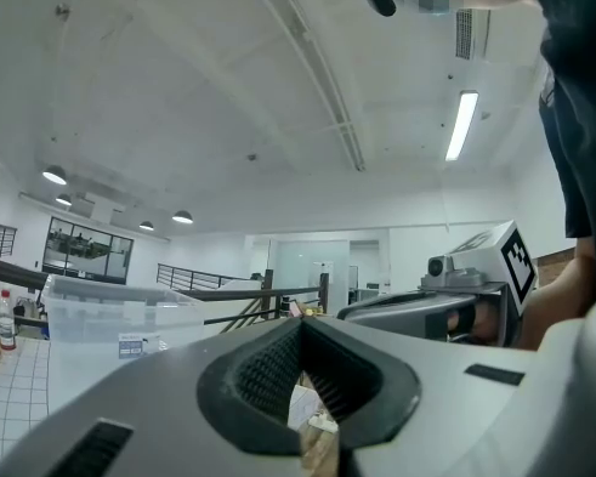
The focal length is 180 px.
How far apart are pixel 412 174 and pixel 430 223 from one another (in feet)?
3.382

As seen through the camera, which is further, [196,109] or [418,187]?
[418,187]

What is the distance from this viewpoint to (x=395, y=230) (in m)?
3.114

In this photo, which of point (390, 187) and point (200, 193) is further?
point (200, 193)

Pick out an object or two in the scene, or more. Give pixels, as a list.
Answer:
- clear plastic basket (106, 312)

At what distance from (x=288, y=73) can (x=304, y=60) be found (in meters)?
0.453

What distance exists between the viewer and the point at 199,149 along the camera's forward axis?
3.492 m

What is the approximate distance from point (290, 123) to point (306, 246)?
3.884 meters

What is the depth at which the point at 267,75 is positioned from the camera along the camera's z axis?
1882 mm

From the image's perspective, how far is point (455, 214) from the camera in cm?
263.4

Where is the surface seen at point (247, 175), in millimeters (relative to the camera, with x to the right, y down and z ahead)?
(-1338, -1645, 4510)

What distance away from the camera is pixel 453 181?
2.721m

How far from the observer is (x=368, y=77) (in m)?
1.681

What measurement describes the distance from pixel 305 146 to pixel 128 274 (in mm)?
8205

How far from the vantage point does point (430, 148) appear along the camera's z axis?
2696mm

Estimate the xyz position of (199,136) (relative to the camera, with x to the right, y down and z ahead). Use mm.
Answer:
(-1985, -2028, 3081)

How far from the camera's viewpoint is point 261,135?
3080 millimetres

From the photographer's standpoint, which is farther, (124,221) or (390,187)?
(124,221)
